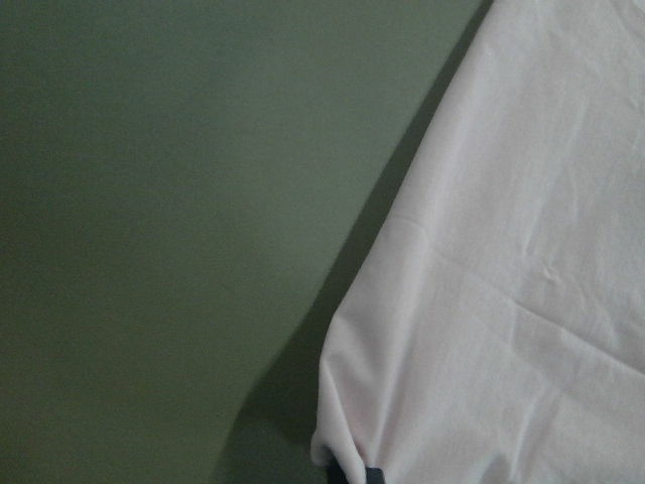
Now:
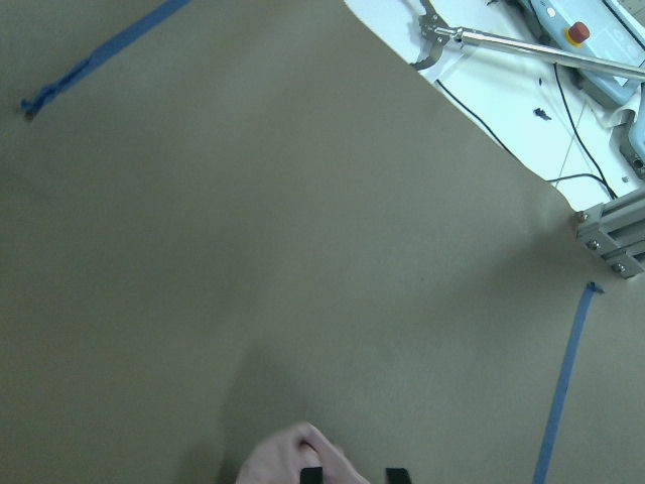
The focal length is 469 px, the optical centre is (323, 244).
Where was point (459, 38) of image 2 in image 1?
out of view
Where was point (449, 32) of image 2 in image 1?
out of view
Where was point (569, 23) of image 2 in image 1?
out of view
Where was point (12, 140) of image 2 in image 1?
out of view
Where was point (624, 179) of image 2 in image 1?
out of view
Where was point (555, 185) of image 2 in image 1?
out of view
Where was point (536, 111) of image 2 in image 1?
out of view
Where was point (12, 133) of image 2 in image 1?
out of view
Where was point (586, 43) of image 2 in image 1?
out of view
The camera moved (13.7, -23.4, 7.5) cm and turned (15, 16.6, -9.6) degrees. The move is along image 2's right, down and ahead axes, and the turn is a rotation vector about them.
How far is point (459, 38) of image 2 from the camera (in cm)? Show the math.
Same point in image 1: out of view, so can't triangulate
Depth by eye ≈ 59.3 cm
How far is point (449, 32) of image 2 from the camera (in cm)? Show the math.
Same point in image 1: out of view, so can't triangulate
Depth by eye ≈ 58.7 cm
